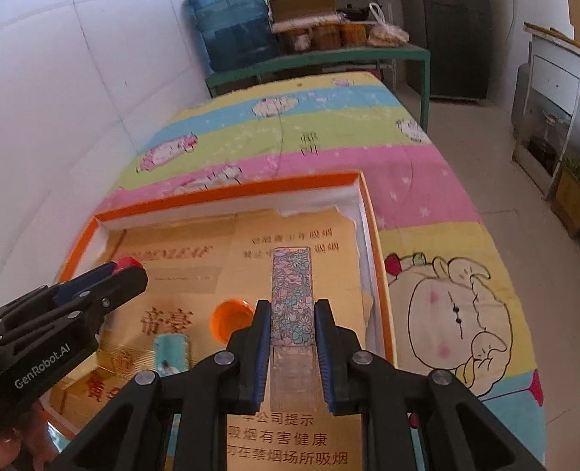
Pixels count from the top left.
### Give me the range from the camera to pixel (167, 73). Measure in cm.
55.5

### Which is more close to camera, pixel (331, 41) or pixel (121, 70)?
pixel (121, 70)

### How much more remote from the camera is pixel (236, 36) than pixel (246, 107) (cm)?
26.4

